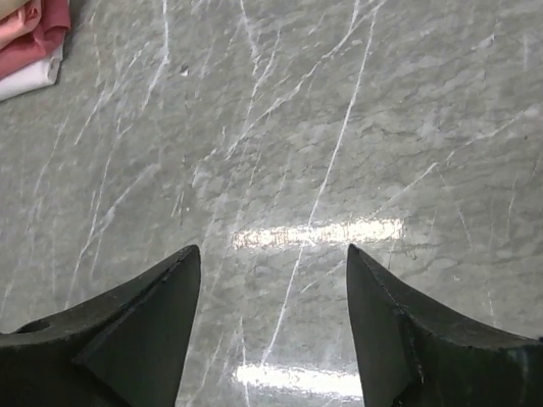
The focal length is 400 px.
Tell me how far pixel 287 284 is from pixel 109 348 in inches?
10.99

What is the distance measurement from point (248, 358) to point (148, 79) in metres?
0.343

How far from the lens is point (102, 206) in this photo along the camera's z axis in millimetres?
493

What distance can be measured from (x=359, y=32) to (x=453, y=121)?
0.122 m

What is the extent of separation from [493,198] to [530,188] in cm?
2.4

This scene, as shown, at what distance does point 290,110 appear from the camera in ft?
1.241

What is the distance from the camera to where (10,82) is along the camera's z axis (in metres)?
0.611

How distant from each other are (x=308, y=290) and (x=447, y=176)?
0.470ft

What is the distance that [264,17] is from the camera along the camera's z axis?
41.4 centimetres

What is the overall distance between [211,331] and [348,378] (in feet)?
0.454

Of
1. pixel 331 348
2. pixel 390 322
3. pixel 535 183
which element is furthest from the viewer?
pixel 331 348

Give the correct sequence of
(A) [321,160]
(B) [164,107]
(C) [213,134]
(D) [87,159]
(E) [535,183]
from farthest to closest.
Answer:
(D) [87,159]
(B) [164,107]
(C) [213,134]
(A) [321,160]
(E) [535,183]

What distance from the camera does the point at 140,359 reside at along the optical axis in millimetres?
91

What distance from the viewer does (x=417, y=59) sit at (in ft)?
1.062

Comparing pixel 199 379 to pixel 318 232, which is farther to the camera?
pixel 199 379

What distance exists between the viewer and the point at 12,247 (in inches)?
22.79

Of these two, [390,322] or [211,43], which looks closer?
[390,322]

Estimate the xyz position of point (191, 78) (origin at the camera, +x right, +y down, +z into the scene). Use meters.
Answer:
(-0.089, -0.140, 0.453)

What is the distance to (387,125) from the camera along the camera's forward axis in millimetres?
327

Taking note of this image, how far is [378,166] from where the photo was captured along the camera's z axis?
12.80 inches

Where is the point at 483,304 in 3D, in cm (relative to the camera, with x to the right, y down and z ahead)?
(14.6, 7.0, 27.0)

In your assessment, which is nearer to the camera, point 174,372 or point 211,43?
point 174,372

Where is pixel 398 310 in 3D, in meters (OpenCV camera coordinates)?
(0.028, 0.023, 0.086)
